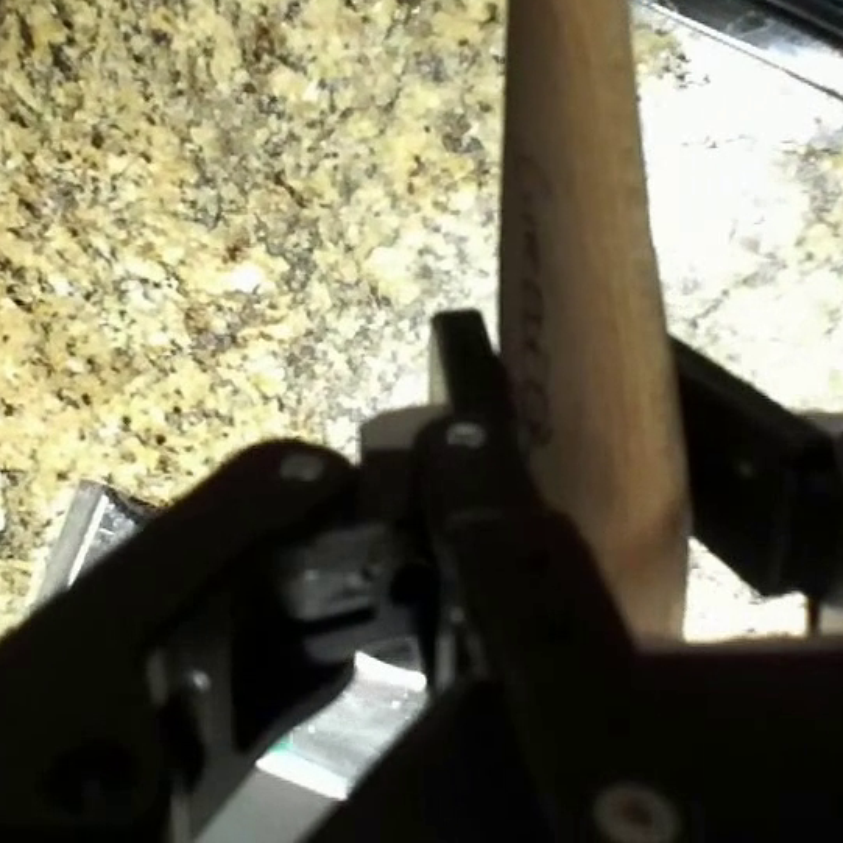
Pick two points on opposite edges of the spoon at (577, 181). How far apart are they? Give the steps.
Actual size ≈ 1.8 cm
Edges: (504, 187), (646, 176)
Apparent size = sqrt((646 - 504)^2 + (187 - 176)^2) = 142 px
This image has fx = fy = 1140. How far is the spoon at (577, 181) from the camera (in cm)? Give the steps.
Distance = focal length * actual size / apparent size = 1140 * 1.8 / 142 = 14.5 cm
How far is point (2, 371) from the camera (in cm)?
57.8
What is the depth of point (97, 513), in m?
0.69
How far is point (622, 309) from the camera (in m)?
0.14
